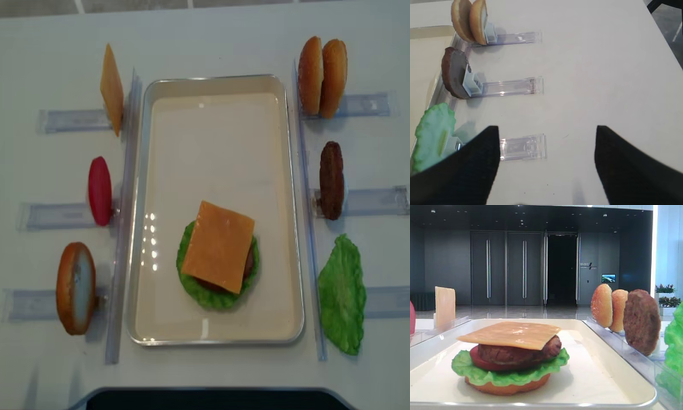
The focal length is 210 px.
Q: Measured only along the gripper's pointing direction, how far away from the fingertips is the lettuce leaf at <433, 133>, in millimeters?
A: 135 mm
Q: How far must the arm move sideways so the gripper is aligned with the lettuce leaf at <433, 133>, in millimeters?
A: Left by 149 mm
